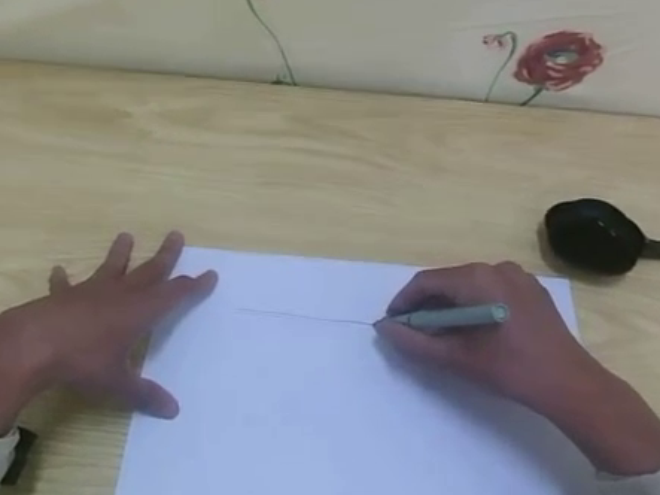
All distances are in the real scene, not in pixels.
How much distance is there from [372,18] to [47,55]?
317 millimetres

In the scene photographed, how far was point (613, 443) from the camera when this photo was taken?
0.385 m

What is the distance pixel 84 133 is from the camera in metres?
0.592

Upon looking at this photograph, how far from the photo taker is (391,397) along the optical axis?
486 mm

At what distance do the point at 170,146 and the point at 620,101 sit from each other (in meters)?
0.396

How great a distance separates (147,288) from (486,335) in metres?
0.212

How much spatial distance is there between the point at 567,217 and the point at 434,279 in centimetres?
15.2

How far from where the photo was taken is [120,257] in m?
0.526

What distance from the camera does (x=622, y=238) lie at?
551mm

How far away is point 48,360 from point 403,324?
0.222 meters

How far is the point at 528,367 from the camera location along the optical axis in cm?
41.3

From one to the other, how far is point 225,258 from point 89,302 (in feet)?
0.465

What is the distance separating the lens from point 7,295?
1.652 feet

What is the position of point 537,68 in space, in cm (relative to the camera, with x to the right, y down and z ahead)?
(17.9, -17.2, 62.1)

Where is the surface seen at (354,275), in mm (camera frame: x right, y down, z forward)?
(17, 22, 530)

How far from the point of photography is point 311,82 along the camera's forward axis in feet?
2.134

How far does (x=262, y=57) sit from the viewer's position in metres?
0.635

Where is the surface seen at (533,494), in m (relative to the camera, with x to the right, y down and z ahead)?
(0.122, 0.165, 0.462)
